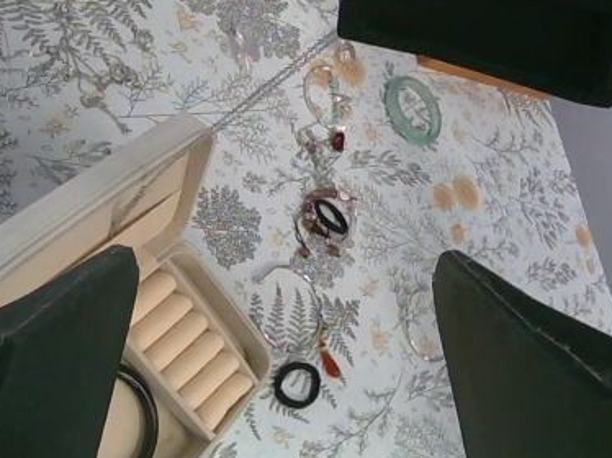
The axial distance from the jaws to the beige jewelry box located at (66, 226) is 78 millimeters.
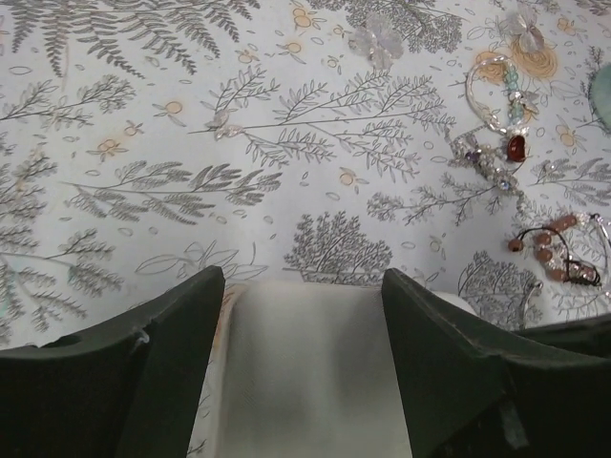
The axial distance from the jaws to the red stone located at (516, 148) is 117 millimeters.
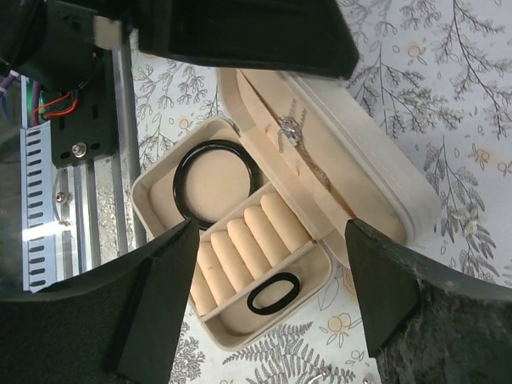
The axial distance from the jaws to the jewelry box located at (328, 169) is 54 millimeters.
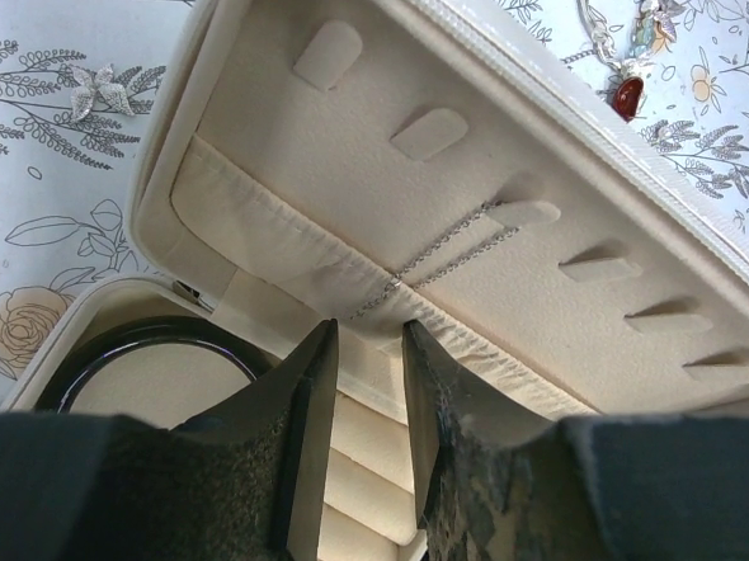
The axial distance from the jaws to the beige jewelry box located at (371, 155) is 5 millimeters.
